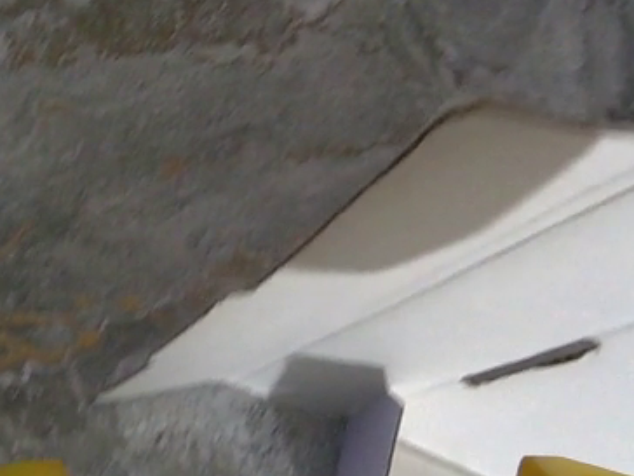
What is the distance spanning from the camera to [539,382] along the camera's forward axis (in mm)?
166

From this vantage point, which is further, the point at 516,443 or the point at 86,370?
the point at 516,443

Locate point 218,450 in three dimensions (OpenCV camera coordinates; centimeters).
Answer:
(-2.7, 5.9, 18.7)

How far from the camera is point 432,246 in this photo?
0.109 meters

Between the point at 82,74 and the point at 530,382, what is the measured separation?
0.156 meters

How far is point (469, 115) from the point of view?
3.02 inches

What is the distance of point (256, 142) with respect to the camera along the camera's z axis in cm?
23.6

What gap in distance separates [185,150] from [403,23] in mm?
137

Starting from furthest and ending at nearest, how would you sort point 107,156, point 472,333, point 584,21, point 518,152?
1. point 584,21
2. point 107,156
3. point 472,333
4. point 518,152

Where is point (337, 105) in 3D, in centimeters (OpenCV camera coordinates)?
(0.7, -5.1, 26.4)

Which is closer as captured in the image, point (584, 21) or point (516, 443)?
point (516, 443)

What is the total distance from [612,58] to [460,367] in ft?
0.994

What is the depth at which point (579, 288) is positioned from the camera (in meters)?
0.124

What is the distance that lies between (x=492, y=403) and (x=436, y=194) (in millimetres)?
107

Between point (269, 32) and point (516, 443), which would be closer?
point (516, 443)

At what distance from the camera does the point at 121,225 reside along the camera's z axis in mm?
197

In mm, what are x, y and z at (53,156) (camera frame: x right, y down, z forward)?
(-76, -24, 193)

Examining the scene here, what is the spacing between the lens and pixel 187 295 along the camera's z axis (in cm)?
20.0

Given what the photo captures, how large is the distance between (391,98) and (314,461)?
5.91 inches

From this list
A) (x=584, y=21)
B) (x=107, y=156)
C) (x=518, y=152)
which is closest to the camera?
(x=518, y=152)

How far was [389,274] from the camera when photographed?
120 millimetres

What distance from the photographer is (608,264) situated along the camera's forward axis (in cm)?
11.5

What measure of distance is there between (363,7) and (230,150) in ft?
0.354
